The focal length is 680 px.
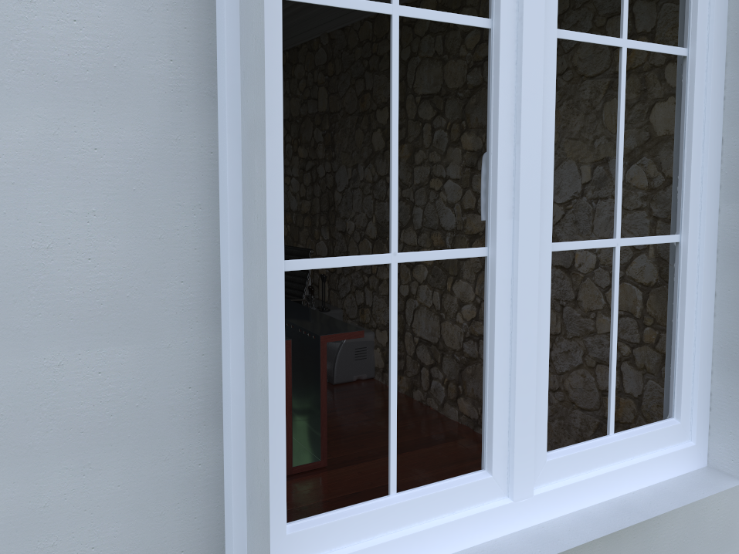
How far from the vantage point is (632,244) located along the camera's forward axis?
6.33 feet

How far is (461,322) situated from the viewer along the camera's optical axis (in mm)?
4358

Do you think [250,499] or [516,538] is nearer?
[250,499]

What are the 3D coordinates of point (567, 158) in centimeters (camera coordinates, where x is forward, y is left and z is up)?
(345, -101, 61)

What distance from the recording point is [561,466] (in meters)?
1.86

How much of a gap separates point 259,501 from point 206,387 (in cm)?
27

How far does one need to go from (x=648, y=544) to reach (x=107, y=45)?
217 cm

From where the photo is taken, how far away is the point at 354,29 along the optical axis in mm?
5275

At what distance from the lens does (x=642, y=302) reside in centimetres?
315

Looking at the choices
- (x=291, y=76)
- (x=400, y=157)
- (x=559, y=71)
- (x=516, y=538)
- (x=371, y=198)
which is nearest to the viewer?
(x=516, y=538)

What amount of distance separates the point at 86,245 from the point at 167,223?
156 mm

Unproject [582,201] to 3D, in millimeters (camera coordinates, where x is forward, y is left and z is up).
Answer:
(3392, -1067, 377)

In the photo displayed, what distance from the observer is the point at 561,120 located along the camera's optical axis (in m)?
3.46

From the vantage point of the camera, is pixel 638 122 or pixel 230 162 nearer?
pixel 230 162

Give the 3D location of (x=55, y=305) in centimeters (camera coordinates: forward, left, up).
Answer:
(130, 59, -5)

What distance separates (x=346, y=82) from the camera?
545 centimetres

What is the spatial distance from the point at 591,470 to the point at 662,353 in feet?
4.45

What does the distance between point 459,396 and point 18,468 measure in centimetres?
337

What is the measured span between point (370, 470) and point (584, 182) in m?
1.89

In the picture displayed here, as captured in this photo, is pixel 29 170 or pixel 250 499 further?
pixel 250 499

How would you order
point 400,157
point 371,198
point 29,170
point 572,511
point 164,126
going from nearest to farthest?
point 29,170
point 164,126
point 572,511
point 400,157
point 371,198

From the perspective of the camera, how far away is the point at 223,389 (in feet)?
4.56

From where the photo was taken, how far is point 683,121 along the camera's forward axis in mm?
1983
